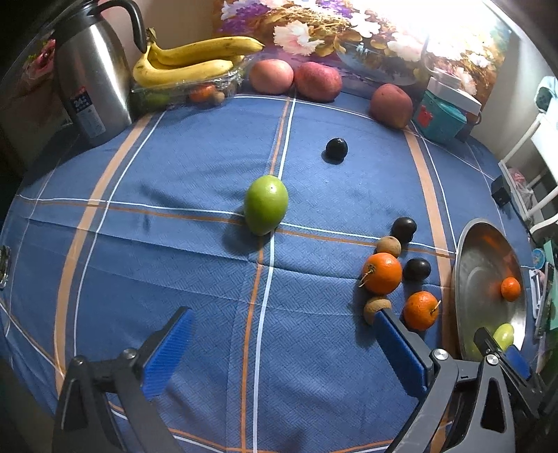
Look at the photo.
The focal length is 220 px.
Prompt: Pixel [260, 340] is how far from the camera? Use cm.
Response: 15.6 cm

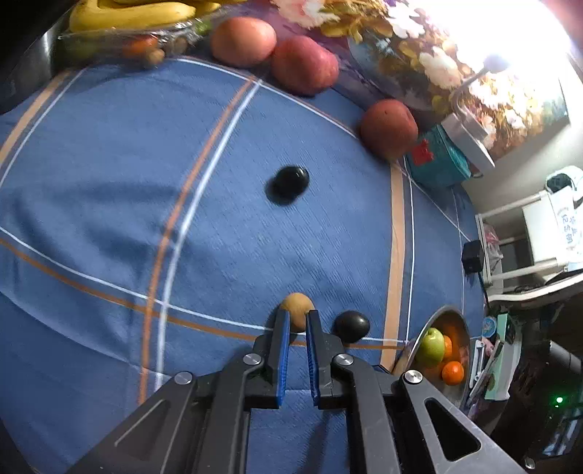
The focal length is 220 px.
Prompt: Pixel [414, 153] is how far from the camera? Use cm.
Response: 28.6 cm

